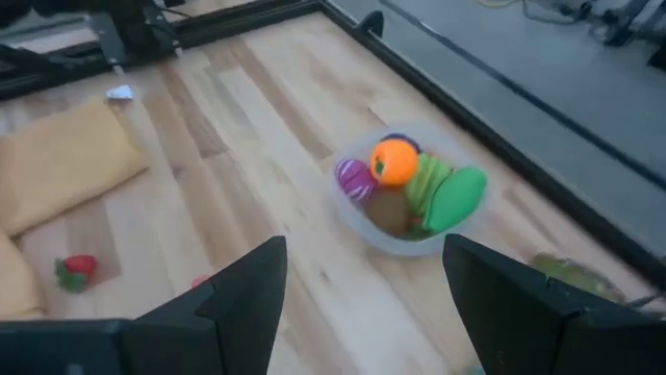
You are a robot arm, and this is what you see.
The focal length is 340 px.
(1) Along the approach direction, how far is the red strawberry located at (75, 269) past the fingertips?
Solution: Approximately 198 millimeters.
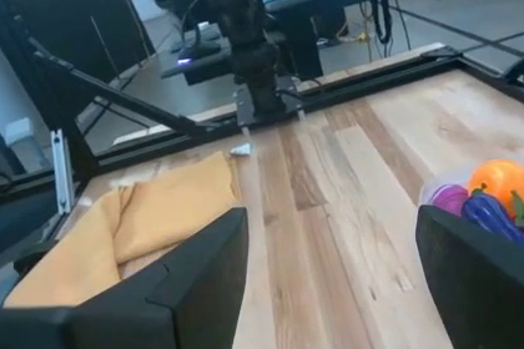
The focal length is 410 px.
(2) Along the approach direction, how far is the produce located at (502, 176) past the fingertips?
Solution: Approximately 208 millimeters.
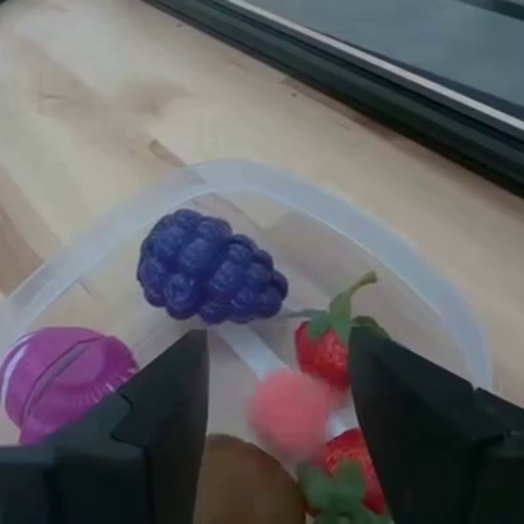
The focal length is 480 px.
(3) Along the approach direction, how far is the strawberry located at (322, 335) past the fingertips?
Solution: Approximately 64 millimeters.
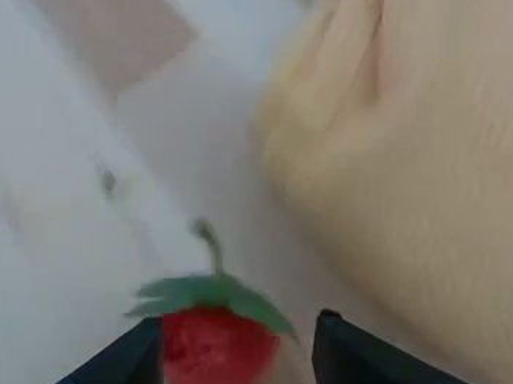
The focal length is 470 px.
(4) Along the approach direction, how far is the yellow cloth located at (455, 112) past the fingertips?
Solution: Approximately 28 millimeters.
